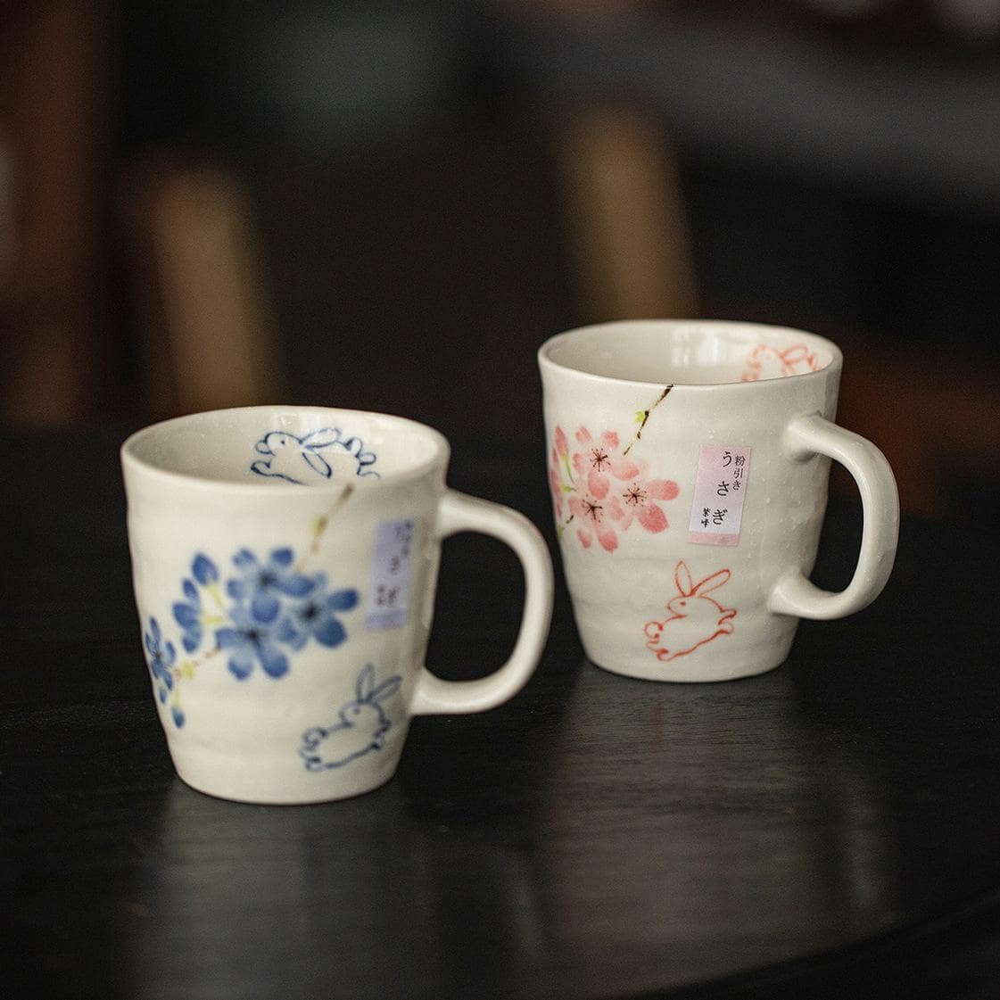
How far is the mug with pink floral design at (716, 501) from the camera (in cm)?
111.9
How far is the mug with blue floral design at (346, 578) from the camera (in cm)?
103.5
